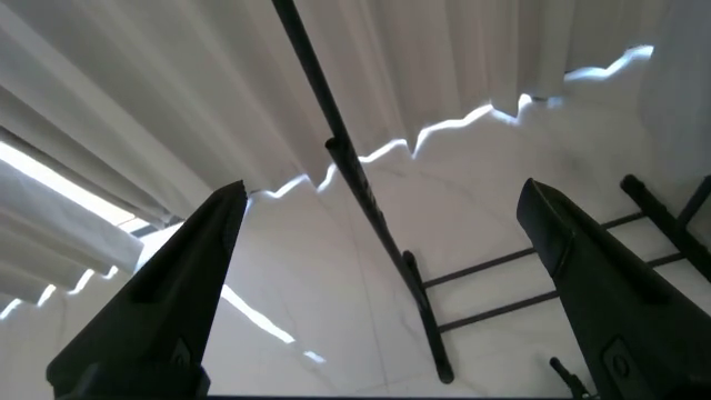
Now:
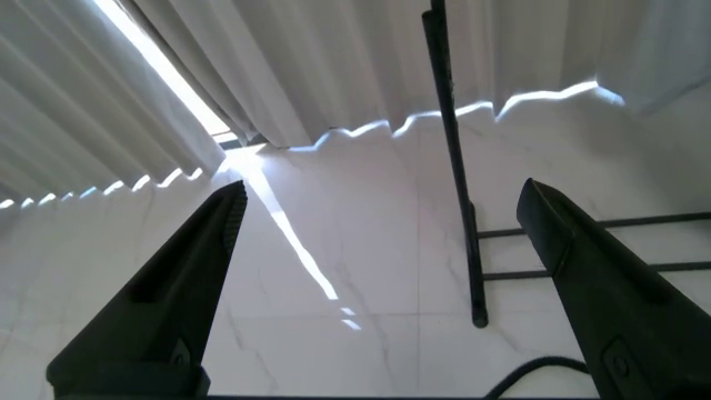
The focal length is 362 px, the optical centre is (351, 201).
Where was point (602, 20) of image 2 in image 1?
[485, 54]
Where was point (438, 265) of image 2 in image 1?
[392, 324]
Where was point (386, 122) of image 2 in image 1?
[307, 177]
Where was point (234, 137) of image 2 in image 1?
[147, 223]
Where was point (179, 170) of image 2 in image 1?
[90, 271]
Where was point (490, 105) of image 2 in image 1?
[404, 142]
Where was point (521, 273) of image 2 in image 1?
[472, 318]
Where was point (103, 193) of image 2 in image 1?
[1, 317]
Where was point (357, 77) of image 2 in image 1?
[267, 141]
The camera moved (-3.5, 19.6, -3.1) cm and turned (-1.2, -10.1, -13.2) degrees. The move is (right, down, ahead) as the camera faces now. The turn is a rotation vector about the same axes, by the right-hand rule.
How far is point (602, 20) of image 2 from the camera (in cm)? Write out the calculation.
Match in image 1: (485, 54)
Lens distortion: small
With the camera's turn undone = (485, 54) rotated by (1.2, 10.1, 13.2) degrees = (600, 77)
Shift in y = 77 − 20 = 57 px
Pixels from centre = 77 − 201 = -124 px
Depth = (focal length × move down − pixels from centre × move ahead) / shift = (362 × 19.6 − (-124) × (-3.1)) / 57 = (7095.2 − 384.4) / 57 = 6710.8 / 57 = 117.7 cm
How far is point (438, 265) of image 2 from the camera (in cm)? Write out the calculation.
Match in image 1: (392, 324)
Lens distortion: small
With the camera's turn undone = (392, 324) rotated by (1.2, 10.1, 13.2) degrees = (428, 333)
Shift in y = 333 − 265 = 68 px
Pixels from centre = 333 − 201 = 132 px
Depth = (focal length × move down − pixels from centre × move ahead) / shift = (362 × 19.6 − 132 × (-3.1)) / 68 = (7095.2 − (-409.2)) / 68 = 7504.4 / 68 = 110.4 cm
